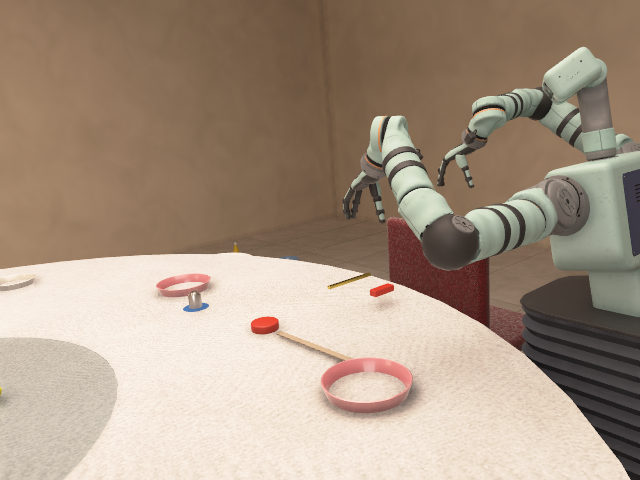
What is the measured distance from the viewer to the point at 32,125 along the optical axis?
4.721 metres

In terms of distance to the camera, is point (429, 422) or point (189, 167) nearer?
point (429, 422)

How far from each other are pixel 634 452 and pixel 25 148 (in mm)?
5049

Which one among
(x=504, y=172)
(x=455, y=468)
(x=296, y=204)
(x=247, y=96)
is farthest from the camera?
(x=296, y=204)

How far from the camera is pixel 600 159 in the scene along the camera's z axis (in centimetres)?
114.4

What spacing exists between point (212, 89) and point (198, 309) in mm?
4710

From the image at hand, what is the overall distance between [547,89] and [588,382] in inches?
25.51

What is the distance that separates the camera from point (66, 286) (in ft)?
5.958

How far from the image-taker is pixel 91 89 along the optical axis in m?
4.984

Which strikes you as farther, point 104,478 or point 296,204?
point 296,204

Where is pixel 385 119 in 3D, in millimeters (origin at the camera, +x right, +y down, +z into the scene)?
(127, -234, 1022)

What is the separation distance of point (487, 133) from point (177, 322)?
93.4 centimetres

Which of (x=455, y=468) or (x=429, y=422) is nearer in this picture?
(x=455, y=468)

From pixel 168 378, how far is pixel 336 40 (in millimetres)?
5990

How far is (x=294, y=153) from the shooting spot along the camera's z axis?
6.517 meters

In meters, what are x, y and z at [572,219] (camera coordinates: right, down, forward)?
(0.485, -0.039, 1.011)

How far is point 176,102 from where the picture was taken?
18.073 ft

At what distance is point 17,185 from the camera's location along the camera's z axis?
4712 mm

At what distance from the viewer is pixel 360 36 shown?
607.8 centimetres

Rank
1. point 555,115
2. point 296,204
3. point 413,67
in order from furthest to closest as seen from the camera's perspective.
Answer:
point 296,204, point 413,67, point 555,115

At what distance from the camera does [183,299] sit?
158.1 centimetres

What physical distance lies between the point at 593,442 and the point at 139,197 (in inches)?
204.61

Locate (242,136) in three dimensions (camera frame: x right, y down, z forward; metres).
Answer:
(-0.889, -1.187, 6.040)
